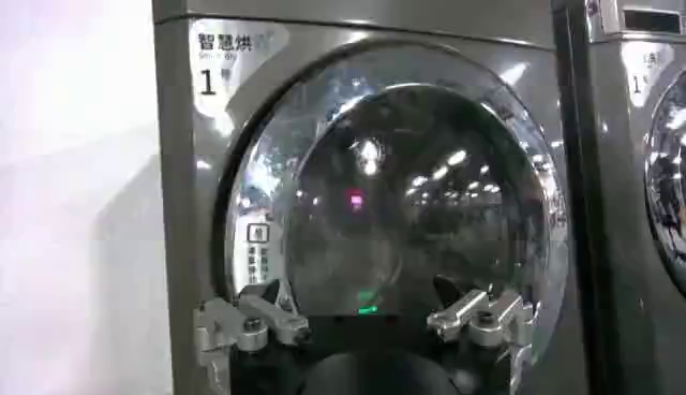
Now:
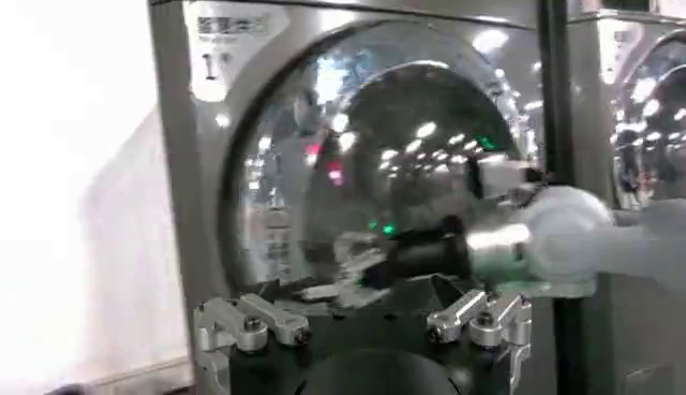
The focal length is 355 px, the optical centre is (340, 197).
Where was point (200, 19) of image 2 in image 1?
[202, 36]
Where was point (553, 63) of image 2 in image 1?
[574, 86]
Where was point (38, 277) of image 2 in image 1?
[51, 298]
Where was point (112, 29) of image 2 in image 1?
[142, 62]
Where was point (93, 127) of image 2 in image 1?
[117, 152]
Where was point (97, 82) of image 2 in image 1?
[124, 110]
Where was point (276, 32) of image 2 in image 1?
[278, 50]
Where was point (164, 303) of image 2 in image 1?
hidden
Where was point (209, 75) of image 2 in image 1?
[209, 90]
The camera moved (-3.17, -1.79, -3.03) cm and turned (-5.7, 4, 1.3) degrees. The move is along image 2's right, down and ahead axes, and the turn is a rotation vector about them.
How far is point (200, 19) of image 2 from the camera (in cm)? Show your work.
In image 1: (202, 36)
Lens distortion: small
Without the rotation = (202, 36) rotated by (5.7, -4, -1.3) degrees = (160, -11)
Parallax in x = 160 − 200 = -40 px
Pixels from centre = 160 − 340 = -180 px
Depth = (focal length × move right − pixels from centre × move ahead) ÷ parallax = (355 × (-3.17) − (-180) × (-3.03)) ÷ (-40) = (-1125.35 − 545.4) ÷ (-40) = -1670.75 ÷ (-40) = 41.8 cm
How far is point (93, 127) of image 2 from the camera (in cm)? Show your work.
In image 1: (117, 152)
Lens distortion: small
Without the rotation = (117, 152) rotated by (5.7, -4, -1.3) degrees = (75, 118)
Parallax in x = 75 − 93 = -18 px
Pixels from centre = 75 − 340 = -265 px
Depth = (focal length × move right − pixels from centre × move ahead) ÷ parallax = (355 × (-3.17) − (-265) × (-3.03)) ÷ (-18) = (-1125.35 − 802.95) ÷ (-18) = -1928.3 ÷ (-18) = 107.1 cm
